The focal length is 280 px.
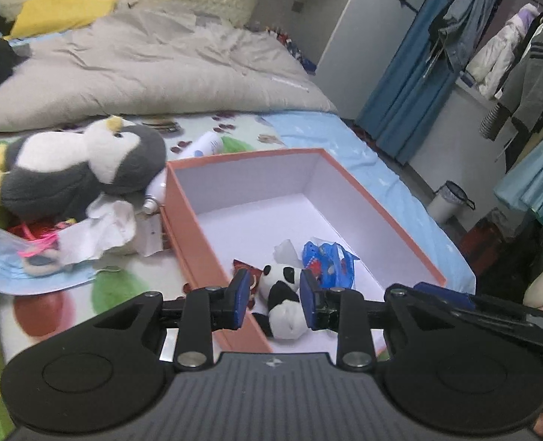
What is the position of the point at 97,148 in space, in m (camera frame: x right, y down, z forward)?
(-0.265, -0.106, 0.356)

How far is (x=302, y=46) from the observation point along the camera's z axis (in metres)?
1.841

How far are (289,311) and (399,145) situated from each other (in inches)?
89.21

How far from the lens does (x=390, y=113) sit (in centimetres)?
216.5

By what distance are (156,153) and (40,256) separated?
24.6cm

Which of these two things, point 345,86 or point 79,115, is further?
point 345,86

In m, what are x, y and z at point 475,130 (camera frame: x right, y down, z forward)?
(1.604, -0.694, 1.694)

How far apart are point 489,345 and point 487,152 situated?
2.325 metres

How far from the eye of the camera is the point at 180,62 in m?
0.682

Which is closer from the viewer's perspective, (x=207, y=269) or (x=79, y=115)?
(x=207, y=269)

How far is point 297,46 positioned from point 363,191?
6.258ft

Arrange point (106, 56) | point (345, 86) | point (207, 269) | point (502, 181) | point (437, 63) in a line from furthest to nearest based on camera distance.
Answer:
1. point (345, 86)
2. point (437, 63)
3. point (502, 181)
4. point (106, 56)
5. point (207, 269)

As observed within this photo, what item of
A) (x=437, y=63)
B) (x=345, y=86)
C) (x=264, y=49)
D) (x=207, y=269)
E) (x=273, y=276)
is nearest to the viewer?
(x=207, y=269)

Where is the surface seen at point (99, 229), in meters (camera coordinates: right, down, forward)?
(-0.245, 0.015, 0.346)

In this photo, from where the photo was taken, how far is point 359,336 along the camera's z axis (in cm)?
7.1

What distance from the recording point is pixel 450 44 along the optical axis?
38.92 inches

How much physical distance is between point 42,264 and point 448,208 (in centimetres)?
227.1

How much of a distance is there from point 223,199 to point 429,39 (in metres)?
1.993

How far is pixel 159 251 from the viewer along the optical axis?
40.1 cm

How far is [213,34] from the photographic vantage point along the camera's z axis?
3.180 feet

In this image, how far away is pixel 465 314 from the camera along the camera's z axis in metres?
0.120

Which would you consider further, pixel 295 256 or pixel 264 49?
pixel 264 49

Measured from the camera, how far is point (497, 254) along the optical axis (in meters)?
1.217
